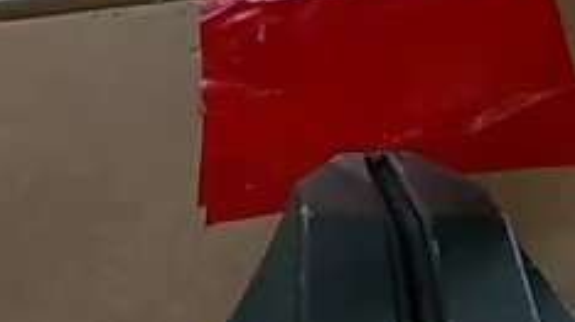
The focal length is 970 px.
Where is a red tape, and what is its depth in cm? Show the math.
Position in the image: (384, 60)
Edge pixels: (200, 97), (567, 39)
Apparent size = √((567 - 200)² + (97 - 39)²) = 372 px
True size ≈ 4.6 cm
Distance = focal length × true size / apparent size = 970 × 4.6 / 372 = 12.0 cm
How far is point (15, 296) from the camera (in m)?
0.108
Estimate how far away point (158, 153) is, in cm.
11.9
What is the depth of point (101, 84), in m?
0.129
